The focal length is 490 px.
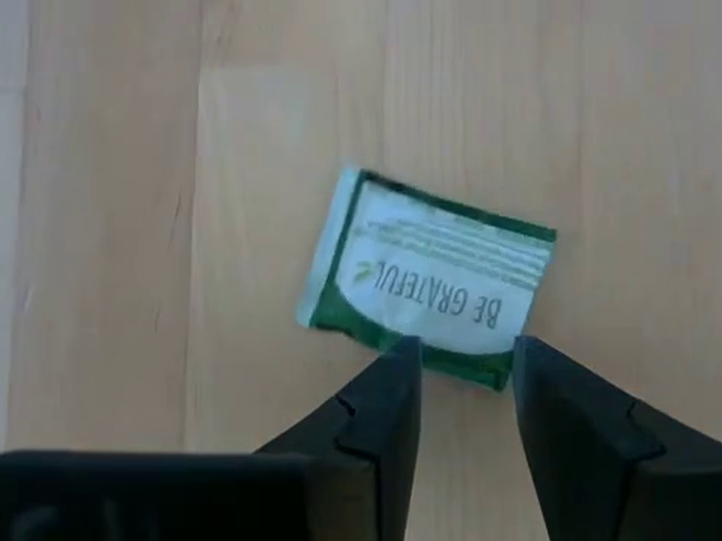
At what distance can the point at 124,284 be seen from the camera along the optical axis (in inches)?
5.10

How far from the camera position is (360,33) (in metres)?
0.122

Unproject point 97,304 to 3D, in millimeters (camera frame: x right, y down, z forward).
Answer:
(-67, 9, 130)

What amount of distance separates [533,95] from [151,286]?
10.6 cm

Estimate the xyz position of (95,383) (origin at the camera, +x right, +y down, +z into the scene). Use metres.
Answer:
(-0.067, 0.029, 0.129)

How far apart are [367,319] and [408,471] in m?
0.040

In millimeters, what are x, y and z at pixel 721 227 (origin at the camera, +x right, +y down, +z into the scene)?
(84, -10, 105)

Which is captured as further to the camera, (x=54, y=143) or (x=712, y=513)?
(x=54, y=143)

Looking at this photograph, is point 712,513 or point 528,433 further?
point 528,433

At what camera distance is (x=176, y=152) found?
12.9 cm

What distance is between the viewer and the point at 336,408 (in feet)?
0.234

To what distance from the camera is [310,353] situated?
4.73 inches

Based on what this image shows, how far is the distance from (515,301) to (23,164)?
13.2 centimetres

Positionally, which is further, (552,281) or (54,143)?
(54,143)

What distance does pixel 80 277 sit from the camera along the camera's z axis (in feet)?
0.432

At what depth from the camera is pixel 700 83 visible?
0.352 feet

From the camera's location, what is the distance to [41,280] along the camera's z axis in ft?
0.438

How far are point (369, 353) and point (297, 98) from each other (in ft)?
0.216

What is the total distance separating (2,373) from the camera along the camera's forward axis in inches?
5.27

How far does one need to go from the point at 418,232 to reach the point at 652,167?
5.7 cm

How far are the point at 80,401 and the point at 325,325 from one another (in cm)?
6.7

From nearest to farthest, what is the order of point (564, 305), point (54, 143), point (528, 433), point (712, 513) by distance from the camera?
1. point (712, 513)
2. point (528, 433)
3. point (564, 305)
4. point (54, 143)

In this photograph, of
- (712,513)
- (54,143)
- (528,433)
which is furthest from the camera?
(54,143)
